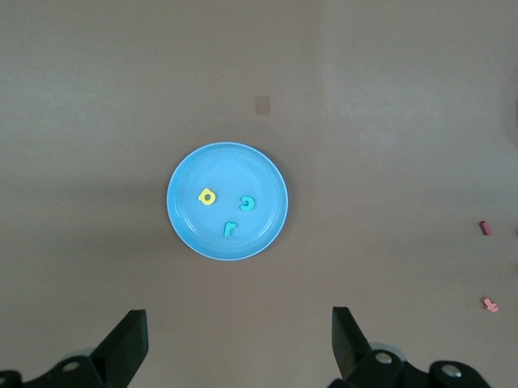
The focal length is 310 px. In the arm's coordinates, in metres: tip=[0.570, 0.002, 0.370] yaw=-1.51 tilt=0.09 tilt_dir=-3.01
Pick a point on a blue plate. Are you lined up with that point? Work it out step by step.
Blue plate: pixel (227, 193)
Spot straight below the gripper: (253, 194)
Offset right in the image ≈ -0.044 m
Offset up in the image ≈ 0.004 m
Image right, in the arm's axes = (cos(yaw), sin(yaw)) = (cos(-1.51), sin(-1.51)) = (0.061, -0.998)
Image up, in the arm's axes = (-sin(yaw), cos(yaw)) = (0.998, 0.061)
Move = offset right · image right + offset up · image up = -0.044 · (0.061, -0.998) + 0.004 · (0.998, 0.061) = (0.001, 0.044) m
Target = tip + move = (0.570, 0.002) + (0.001, 0.044) = (0.571, 0.046) m
Distance to move = √(0.001² + 0.044²) = 0.044 m
Lined up (within 0.02 m)? 0.044 ≥ 0.02, so no
